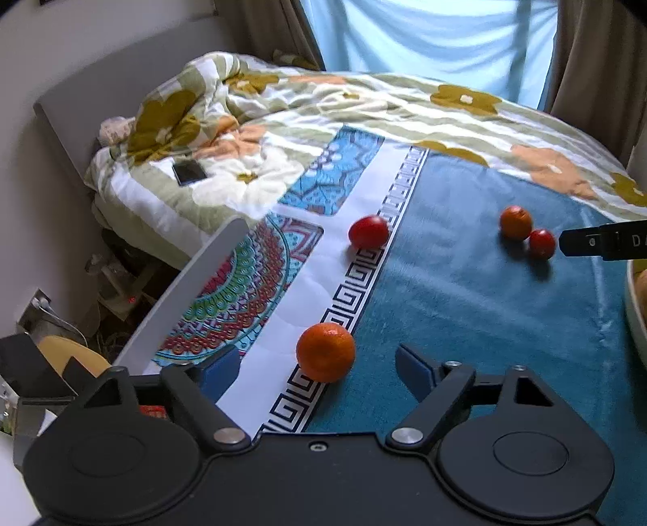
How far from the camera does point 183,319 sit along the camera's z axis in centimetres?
22.6

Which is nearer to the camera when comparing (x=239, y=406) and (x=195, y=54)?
(x=239, y=406)

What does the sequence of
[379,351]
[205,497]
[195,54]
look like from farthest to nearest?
[195,54], [379,351], [205,497]

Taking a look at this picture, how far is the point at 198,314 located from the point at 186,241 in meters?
0.445

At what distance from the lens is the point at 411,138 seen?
0.743 metres

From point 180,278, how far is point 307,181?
186mm

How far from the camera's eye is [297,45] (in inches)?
49.50

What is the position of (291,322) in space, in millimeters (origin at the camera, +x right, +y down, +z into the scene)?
(-20, 32, 228)

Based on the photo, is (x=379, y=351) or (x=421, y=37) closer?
(x=379, y=351)

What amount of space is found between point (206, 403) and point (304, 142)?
819 mm

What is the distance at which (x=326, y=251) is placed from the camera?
26.8 centimetres

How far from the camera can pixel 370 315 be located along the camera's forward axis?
226 mm

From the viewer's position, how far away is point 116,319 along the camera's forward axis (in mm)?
1057

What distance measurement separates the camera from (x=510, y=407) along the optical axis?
6.6 centimetres

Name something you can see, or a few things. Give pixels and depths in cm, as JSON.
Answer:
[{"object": "blue cloth", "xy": [485, 307], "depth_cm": 21.9}, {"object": "orange", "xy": [326, 352], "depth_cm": 18.2}]

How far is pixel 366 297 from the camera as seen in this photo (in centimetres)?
23.6

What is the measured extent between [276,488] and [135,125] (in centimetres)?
107.6

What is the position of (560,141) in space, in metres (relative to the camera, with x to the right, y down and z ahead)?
(0.843, -0.486, 0.709)
